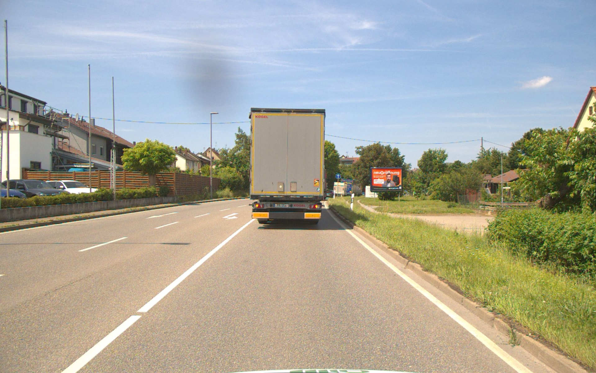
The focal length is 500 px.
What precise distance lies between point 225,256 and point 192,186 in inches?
1309

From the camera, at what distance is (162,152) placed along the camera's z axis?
3518cm

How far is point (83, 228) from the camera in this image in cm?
1700

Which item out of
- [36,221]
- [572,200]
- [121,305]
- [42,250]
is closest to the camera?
[121,305]

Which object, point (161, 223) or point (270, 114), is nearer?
point (270, 114)

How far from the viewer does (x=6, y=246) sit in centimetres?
1223

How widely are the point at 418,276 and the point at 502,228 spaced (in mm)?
6373

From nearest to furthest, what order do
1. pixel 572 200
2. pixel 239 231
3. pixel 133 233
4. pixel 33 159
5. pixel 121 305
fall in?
pixel 121 305
pixel 572 200
pixel 133 233
pixel 239 231
pixel 33 159

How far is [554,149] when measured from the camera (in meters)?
13.2

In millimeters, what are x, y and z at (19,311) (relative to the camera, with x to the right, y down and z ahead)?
(-3397, 1459, 6000)

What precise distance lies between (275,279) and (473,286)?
10.2 feet

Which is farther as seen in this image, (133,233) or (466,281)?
(133,233)

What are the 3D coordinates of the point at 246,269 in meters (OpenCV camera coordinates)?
(-1.03, 1.49, 9.16)

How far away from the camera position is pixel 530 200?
43.5ft

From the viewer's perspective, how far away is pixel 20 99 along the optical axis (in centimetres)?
4584

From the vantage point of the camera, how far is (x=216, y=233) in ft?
51.3

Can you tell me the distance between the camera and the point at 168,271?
8780mm

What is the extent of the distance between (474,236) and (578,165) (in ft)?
10.00

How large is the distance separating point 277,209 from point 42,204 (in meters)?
9.96

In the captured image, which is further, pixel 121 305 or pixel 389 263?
pixel 389 263

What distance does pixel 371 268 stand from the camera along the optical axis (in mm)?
9262

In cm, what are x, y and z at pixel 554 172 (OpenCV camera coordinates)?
(667, -28, 1329)

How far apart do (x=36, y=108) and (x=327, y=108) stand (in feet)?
139
